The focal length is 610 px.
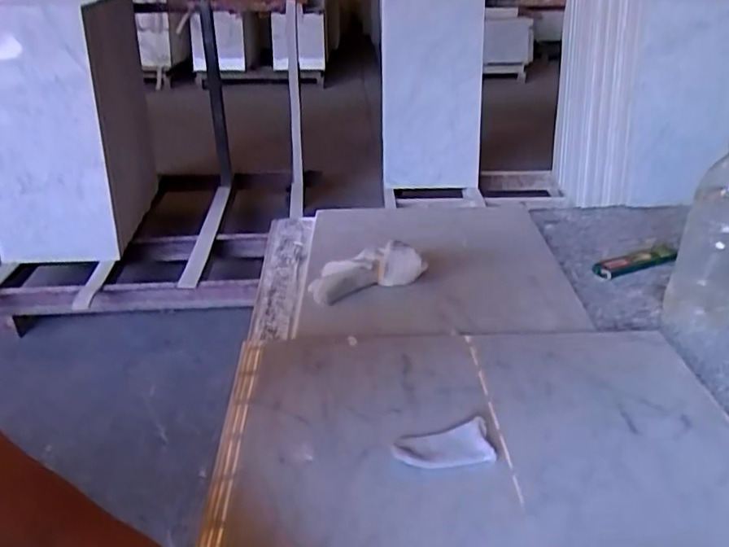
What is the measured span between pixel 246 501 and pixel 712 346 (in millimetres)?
472

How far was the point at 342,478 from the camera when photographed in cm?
43.3

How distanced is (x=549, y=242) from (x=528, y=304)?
0.182 metres

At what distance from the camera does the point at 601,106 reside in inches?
77.62

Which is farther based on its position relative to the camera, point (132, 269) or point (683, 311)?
point (132, 269)

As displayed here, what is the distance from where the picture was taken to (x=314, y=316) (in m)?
0.645

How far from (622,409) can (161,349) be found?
5.714ft

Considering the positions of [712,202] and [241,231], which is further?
[241,231]

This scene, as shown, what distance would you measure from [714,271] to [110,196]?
190.8 centimetres

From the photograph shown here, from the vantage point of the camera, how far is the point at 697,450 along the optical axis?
447 mm

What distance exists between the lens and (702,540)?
1.244 ft

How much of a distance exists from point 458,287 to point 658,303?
0.715 ft

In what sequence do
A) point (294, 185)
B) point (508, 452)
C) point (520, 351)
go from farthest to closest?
1. point (294, 185)
2. point (520, 351)
3. point (508, 452)

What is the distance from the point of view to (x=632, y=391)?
502 mm

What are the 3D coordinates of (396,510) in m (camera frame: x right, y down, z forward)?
(0.021, 0.157, 0.403)

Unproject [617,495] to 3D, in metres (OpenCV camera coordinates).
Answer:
(0.172, 0.151, 0.415)

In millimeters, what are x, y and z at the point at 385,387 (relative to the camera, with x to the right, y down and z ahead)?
(17, 96, 513)

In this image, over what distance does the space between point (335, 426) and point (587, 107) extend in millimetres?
1901

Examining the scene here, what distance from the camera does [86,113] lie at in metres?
1.939

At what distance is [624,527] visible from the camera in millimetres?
390

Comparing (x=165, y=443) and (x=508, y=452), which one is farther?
(x=165, y=443)

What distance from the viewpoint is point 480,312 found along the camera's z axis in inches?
24.85

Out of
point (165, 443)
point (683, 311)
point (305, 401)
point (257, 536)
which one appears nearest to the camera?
point (257, 536)
